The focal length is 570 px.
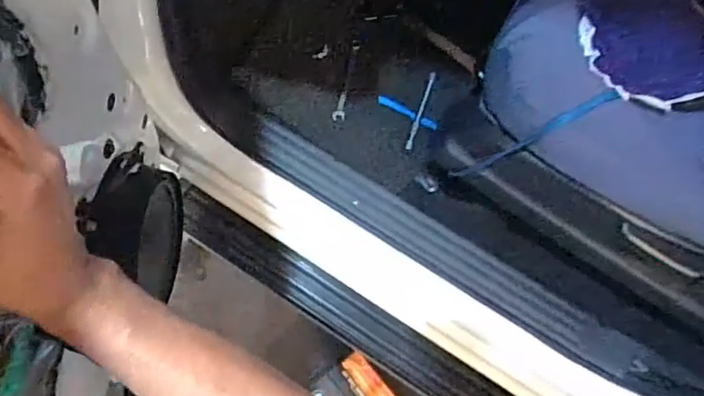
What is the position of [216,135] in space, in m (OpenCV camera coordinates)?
(-0.216, -0.099, 0.888)

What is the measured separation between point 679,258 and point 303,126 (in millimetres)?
544

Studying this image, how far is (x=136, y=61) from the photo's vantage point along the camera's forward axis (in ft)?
2.44

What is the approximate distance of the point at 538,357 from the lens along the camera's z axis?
917 millimetres

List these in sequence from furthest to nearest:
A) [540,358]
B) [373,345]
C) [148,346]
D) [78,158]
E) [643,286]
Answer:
[373,345] → [540,358] → [643,286] → [78,158] → [148,346]

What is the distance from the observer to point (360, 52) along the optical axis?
0.96 m

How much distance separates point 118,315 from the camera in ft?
1.01

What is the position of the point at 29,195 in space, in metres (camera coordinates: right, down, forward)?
(-0.159, -0.001, 0.266)

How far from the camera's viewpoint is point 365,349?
104.7 centimetres

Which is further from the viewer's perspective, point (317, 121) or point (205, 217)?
point (205, 217)

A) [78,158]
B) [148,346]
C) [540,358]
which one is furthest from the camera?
[540,358]

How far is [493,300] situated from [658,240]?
25.5 centimetres

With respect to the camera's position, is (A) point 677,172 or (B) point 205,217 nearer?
(A) point 677,172

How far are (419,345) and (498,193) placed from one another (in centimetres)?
31.1

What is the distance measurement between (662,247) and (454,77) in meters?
0.41

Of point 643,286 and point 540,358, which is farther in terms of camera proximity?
point 540,358

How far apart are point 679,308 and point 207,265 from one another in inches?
37.60

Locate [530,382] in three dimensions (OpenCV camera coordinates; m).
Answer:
(0.281, 0.294, 0.953)

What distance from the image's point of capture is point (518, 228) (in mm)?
872

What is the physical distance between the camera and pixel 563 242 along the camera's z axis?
824mm

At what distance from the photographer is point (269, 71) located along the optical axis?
0.93m

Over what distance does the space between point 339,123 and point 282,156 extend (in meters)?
0.11

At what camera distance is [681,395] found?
933mm
